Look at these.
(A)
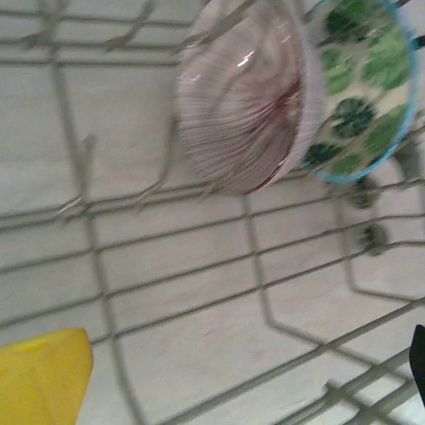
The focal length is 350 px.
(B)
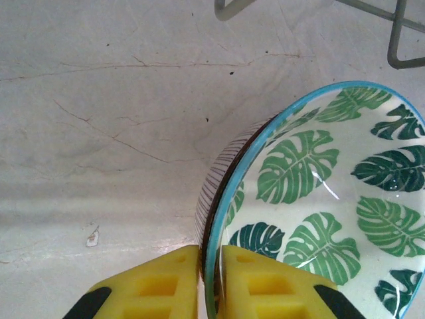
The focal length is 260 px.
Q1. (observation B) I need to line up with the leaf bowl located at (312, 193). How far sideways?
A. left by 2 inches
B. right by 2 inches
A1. B

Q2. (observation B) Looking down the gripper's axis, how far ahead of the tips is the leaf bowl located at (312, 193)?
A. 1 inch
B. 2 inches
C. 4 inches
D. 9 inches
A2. B

